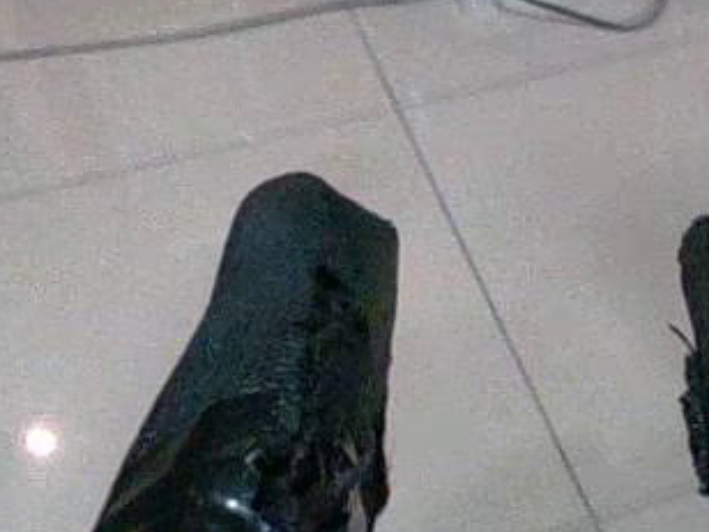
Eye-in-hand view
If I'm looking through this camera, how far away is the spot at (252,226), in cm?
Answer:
approx. 8.4 centimeters
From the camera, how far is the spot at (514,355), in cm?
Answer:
approx. 80.6 centimeters
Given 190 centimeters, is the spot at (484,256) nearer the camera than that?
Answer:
yes
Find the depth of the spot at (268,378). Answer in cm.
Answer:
approx. 6.6 centimeters
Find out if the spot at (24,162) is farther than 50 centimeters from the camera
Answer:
yes
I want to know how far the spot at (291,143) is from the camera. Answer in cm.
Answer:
approx. 103.2 centimeters
